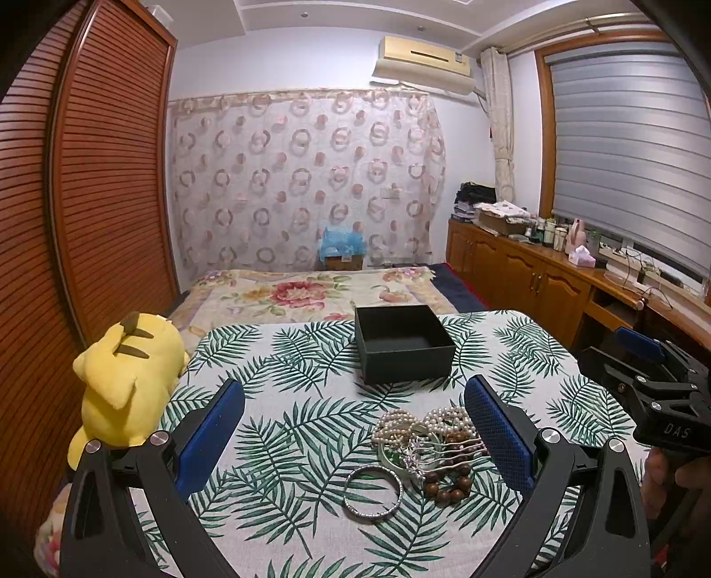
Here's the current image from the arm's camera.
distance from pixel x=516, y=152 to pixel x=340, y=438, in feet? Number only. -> 8.1
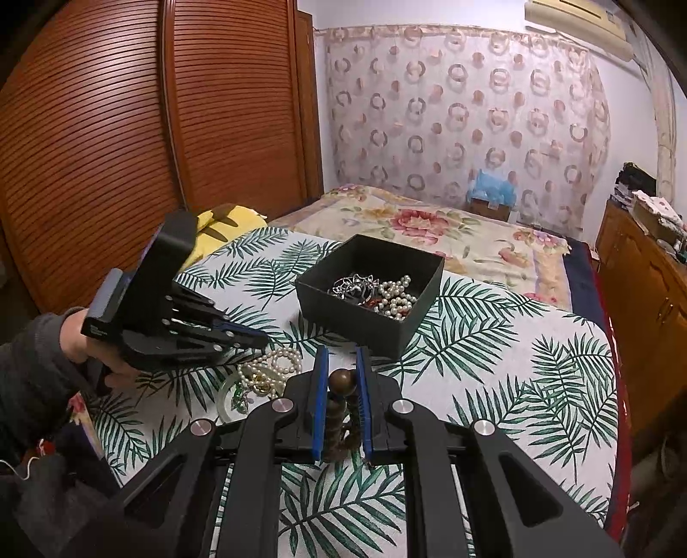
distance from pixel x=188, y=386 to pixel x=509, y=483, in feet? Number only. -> 1.0
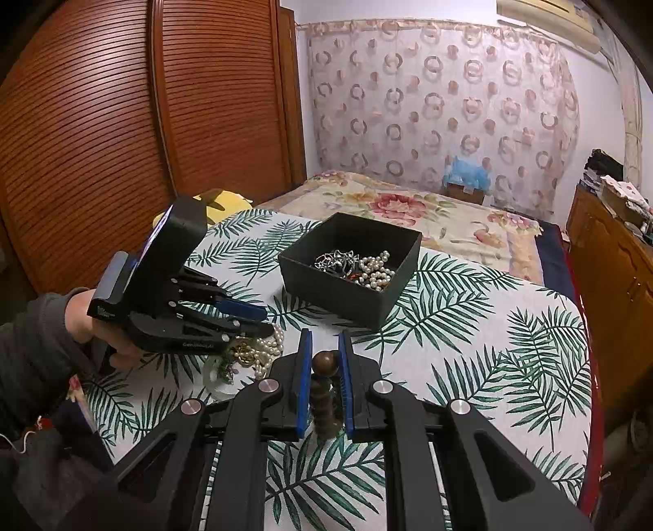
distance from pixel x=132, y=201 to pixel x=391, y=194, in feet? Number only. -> 4.0
